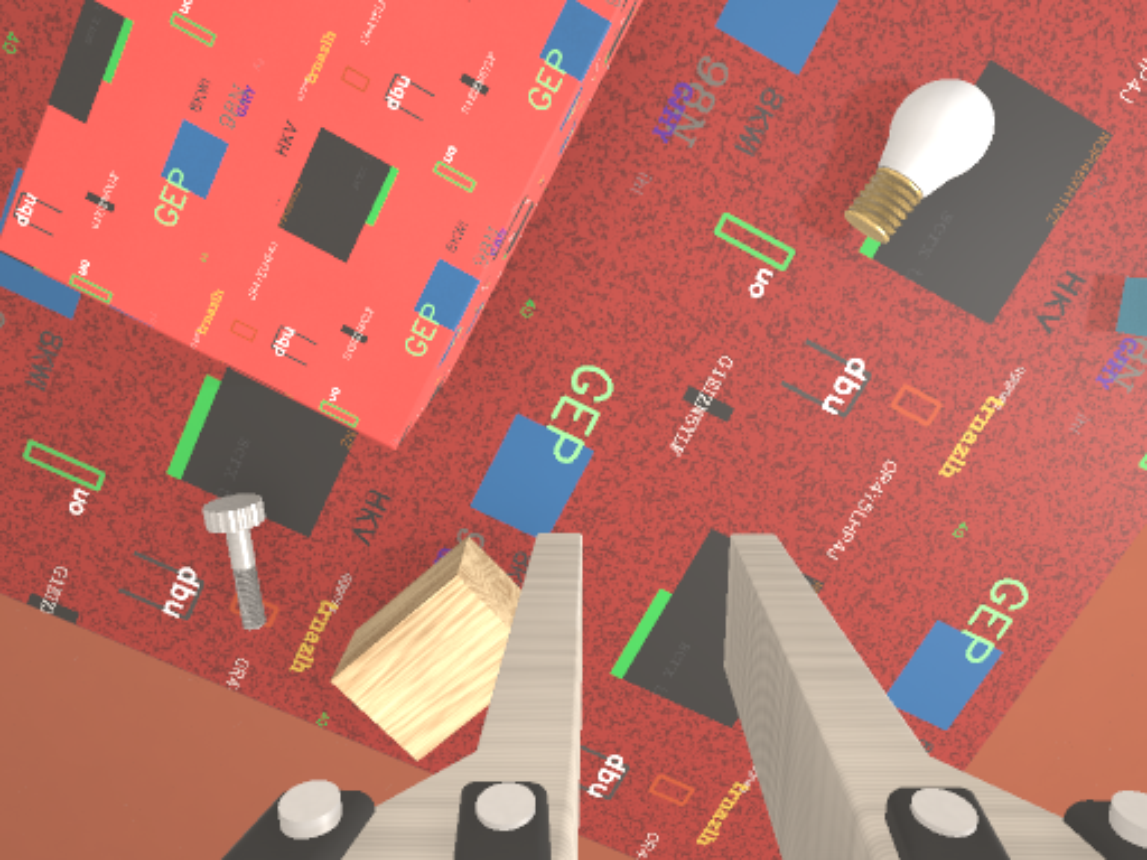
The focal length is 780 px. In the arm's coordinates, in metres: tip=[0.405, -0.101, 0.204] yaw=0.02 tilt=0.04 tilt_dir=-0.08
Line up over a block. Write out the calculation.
Block: pixel (433, 650)
Where the gripper would land: (601, 396)
Gap right in the image ≈ -0.058 m
Gap up in the image ≈ -0.078 m
Image right, in the arm's axes = (cos(yaw), sin(yaw)) = (cos(0.02), sin(0.02)) = (1.000, 0.020)
Image up, in the arm's axes = (-sin(yaw), cos(yaw)) = (-0.020, 1.000)
Move = gap right * image right + gap up * image up = -0.058 * (1.000, 0.020) + (-0.078) * (-0.020, 1.000) = (-0.056, -0.079) m
Target = tip + move = (0.405, -0.101) + (-0.056, -0.079) = (0.349, -0.180) m
Distance to move = sqrt((-0.056)^2 + (-0.079)^2) = 0.097 m
Lined up before the move (within 0.02 m)? 0.097 >= 0.02, so no
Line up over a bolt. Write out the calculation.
Bolt: pixel (236, 522)
Where the gripper would land: (601, 396)
Gap right in the image ≈ -0.124 m
Gap up in the image ≈ -0.038 m
Image right, in the arm's axes = (cos(yaw), sin(yaw)) = (cos(0.02), sin(0.02)) = (1.000, 0.020)
Image up, in the arm's axes = (-sin(yaw), cos(yaw)) = (-0.020, 1.000)
Move = gap right * image right + gap up * image up = -0.124 * (1.000, 0.020) + (-0.038) * (-0.020, 1.000) = (-0.123, -0.040) m
Target = tip + move = (0.405, -0.101) + (-0.123, -0.040) = (0.282, -0.141) m
Distance to move = sqrt((-0.123)^2 + (-0.040)^2) = 0.129 m
Lined up before the move (within 0.02 m)? 0.129 >= 0.02, so no
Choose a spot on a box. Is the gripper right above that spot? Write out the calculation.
Box: pixel (308, 178)
Where the gripper would land: (601, 396)
Gap right in the image ≈ -0.067 m
Gap up in the image ≈ 0.068 m
Image right, in the arm's axes = (cos(yaw), sin(yaw)) = (cos(0.02), sin(0.02)) = (1.000, 0.020)
Image up, in the arm's axes = (-sin(yaw), cos(yaw)) = (-0.020, 1.000)
Move = gap right * image right + gap up * image up = -0.067 * (1.000, 0.020) + 0.068 * (-0.020, 1.000) = (-0.068, 0.067) m
Target = tip + move = (0.405, -0.101) + (-0.068, 0.067) = (0.337, -0.034) m
Distance to move = sqrt((-0.068)^2 + 0.067^2) = 0.095 m
Lined up (within 0.02 m)? 0.095 >= 0.02, so no
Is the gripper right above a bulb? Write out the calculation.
Bulb: pixel (924, 153)
Where the gripper would land: (601, 396)
Gap right in the image ≈ 0.095 m
Gap up in the image ≈ 0.078 m
Image right, in the arm's axes = (cos(yaw), sin(yaw)) = (cos(0.02), sin(0.02)) = (1.000, 0.020)
Image up, in the arm's axes = (-sin(yaw), cos(yaw)) = (-0.020, 1.000)
Move = gap right * image right + gap up * image up = 0.095 * (1.000, 0.020) + 0.078 * (-0.020, 1.000) = (0.093, 0.080) m
Target = tip + move = (0.405, -0.101) + (0.093, 0.080) = (0.498, -0.021) m
Distance to move = sqrt(0.093^2 + 0.080^2) = 0.123 m
Lined up (within 0.02 m)? 0.123 >= 0.02, so no
